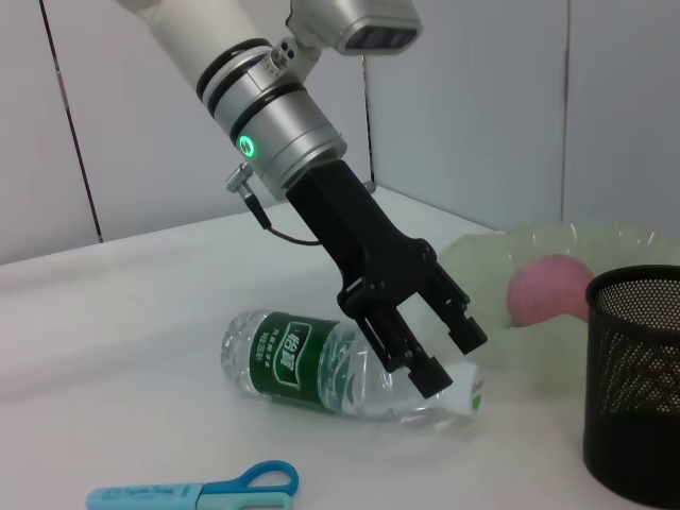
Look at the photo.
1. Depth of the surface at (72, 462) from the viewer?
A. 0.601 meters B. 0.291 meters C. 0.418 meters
C. 0.418 meters
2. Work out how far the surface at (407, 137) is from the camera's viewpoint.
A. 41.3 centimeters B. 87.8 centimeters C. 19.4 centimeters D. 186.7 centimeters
B. 87.8 centimeters
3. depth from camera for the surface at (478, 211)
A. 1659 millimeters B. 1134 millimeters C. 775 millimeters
C. 775 millimeters
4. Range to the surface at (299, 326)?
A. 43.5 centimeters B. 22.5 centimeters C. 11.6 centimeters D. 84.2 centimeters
A. 43.5 centimeters
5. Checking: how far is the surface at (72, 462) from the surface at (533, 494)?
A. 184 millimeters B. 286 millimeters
B. 286 millimeters
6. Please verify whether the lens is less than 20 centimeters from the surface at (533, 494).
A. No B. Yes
A. No
